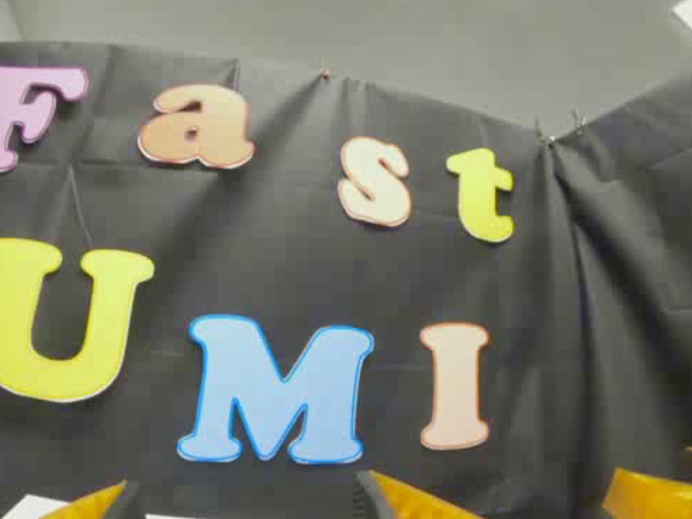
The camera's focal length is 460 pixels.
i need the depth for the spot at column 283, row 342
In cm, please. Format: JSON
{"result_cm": 85.1}
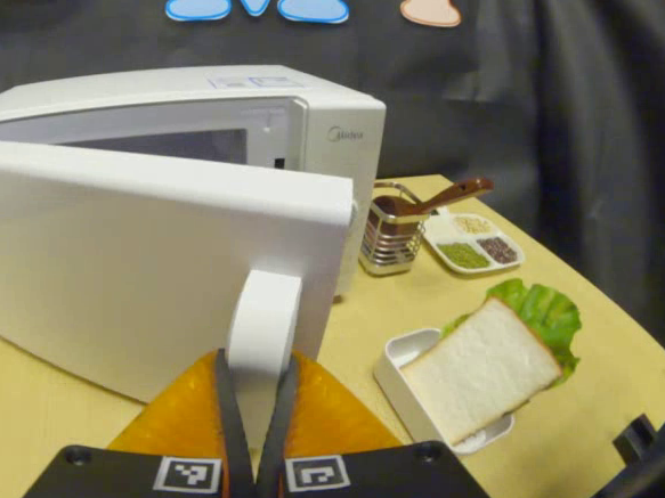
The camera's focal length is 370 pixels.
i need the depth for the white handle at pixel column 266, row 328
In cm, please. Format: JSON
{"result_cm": 12.7}
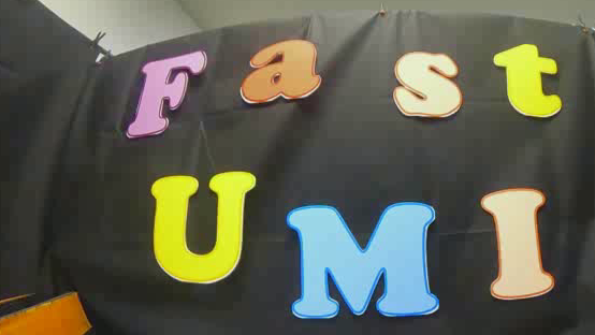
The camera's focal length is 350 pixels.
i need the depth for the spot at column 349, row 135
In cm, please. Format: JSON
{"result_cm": 81.9}
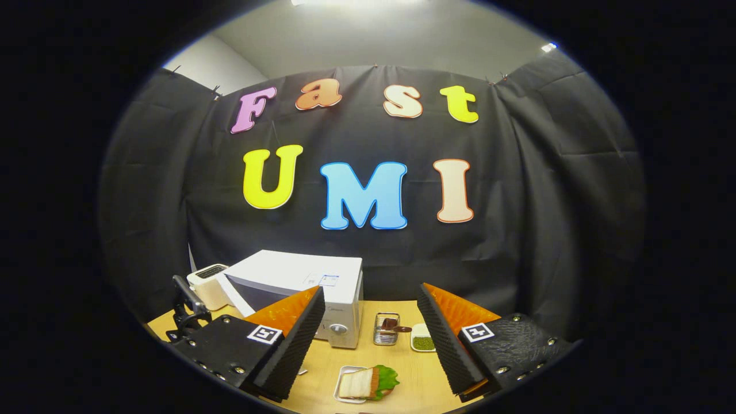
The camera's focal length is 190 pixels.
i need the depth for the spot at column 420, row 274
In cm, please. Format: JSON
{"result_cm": 70.3}
